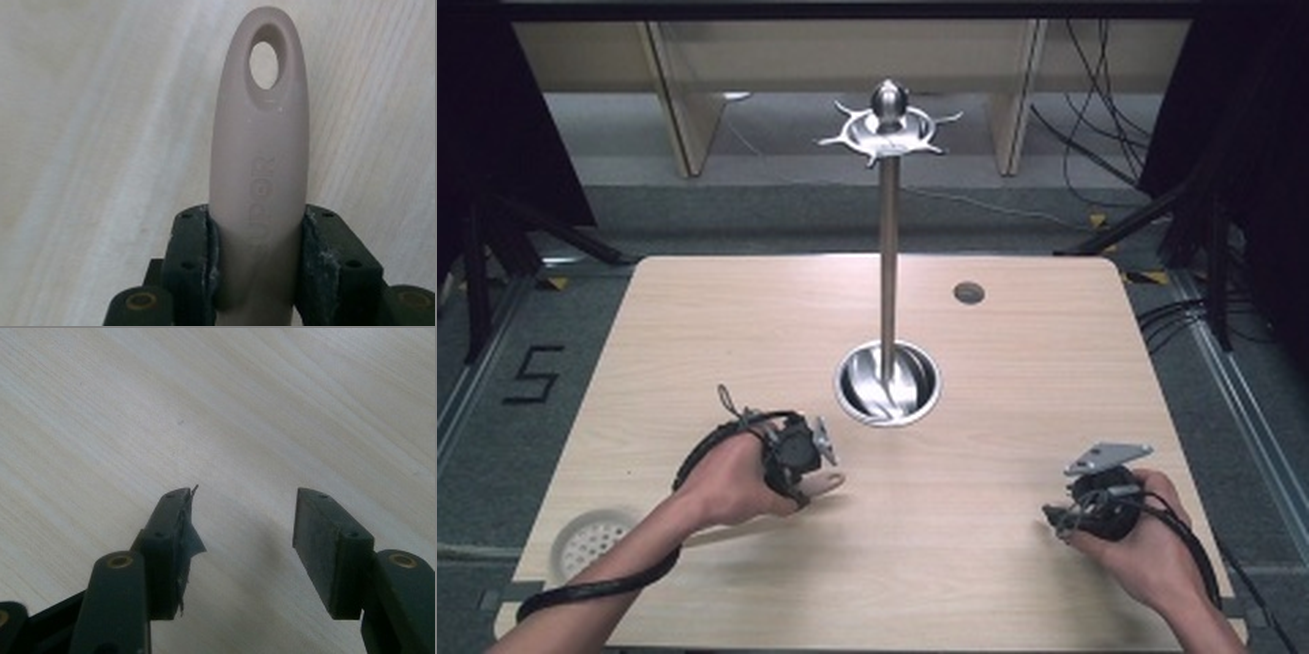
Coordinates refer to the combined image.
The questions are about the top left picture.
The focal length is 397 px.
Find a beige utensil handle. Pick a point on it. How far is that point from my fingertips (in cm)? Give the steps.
Where the fingertips would meet: at (255, 236), depth ≈ 11.4 cm
Beige utensil handle: at (259, 145), depth ≈ 8.6 cm
Ahead = object depth - fingertip depth = 8.6 - 11.4 = -2.8 cm
Right of the fingertips ≈ -0.2 cm
Down from the fingertips ≈ -2.1 cm
Distance = √(ahead² + right² + down²) = √((-2.8)² + (-0.2)² + (-2.1)²) = 3.5 cm
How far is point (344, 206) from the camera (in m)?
0.13
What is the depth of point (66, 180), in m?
0.14
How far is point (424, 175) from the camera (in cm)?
12.6
